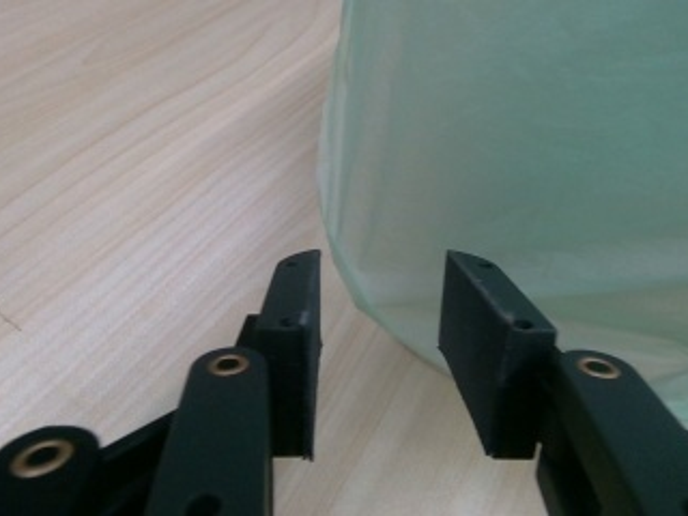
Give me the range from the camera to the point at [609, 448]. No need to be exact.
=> The depth is 5 cm.
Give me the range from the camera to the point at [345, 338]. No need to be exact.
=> The depth is 20 cm.
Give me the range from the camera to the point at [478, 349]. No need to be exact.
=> The depth is 9 cm.
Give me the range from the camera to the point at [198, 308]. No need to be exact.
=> The depth is 19 cm.
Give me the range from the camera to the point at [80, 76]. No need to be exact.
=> The depth is 25 cm.
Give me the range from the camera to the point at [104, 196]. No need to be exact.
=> The depth is 21 cm.
